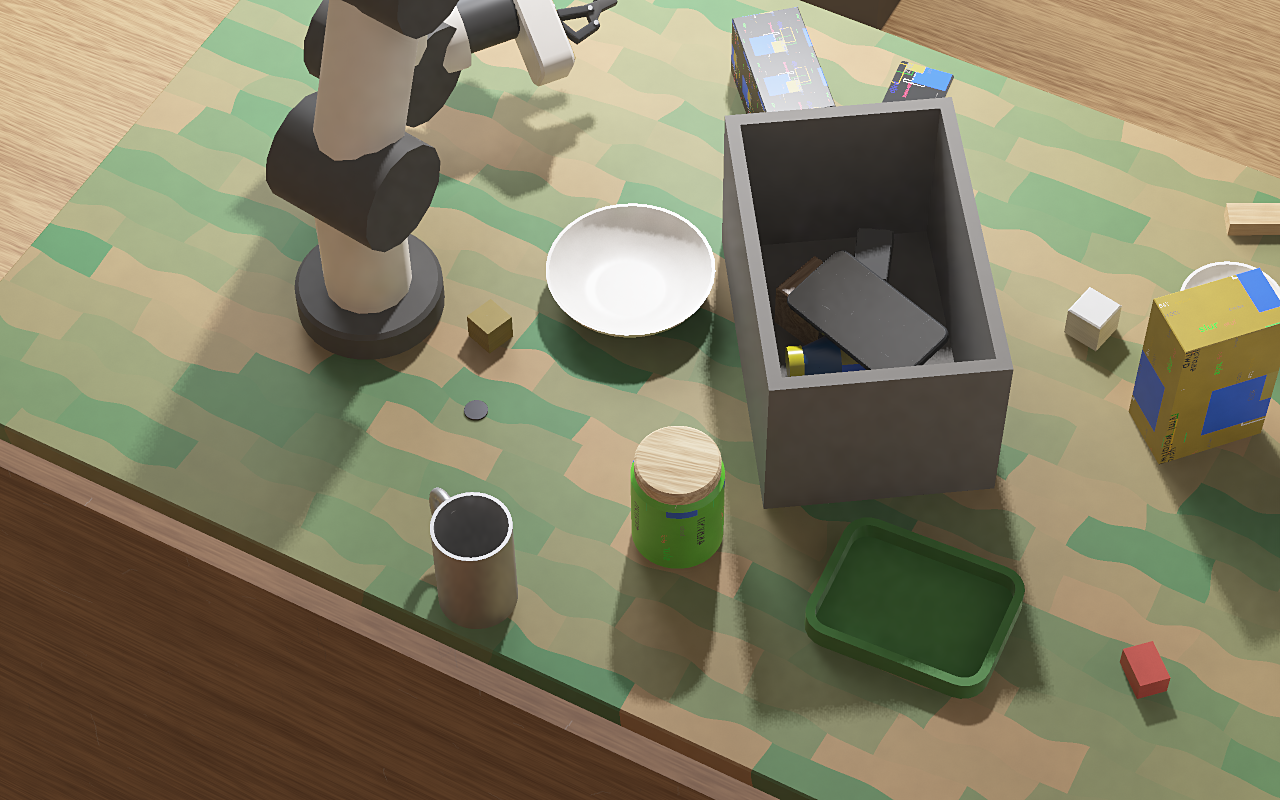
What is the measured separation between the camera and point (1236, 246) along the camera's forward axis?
2.584m

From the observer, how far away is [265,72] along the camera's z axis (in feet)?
8.935

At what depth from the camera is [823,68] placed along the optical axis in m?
2.720

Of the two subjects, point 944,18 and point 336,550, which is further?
point 944,18

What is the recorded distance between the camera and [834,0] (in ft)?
12.575

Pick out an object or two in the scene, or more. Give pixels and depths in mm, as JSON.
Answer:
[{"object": "block", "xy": [490, 326], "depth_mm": 2501}, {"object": "jar", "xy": [677, 497], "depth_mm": 2294}]

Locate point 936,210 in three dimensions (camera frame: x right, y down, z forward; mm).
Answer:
(266, -170, 2528)

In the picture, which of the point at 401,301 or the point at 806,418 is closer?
the point at 806,418

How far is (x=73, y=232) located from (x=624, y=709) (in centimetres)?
72.1

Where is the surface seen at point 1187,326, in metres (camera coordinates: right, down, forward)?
(0.451, -0.061, 2.327)

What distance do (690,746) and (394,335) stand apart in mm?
472

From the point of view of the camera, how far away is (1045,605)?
2356mm

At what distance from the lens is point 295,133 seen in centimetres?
237.3

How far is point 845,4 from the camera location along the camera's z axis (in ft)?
12.559

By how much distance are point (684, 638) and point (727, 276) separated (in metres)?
0.387

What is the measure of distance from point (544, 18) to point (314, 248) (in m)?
0.299

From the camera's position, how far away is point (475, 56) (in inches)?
107.62

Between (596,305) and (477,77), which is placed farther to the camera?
(477,77)
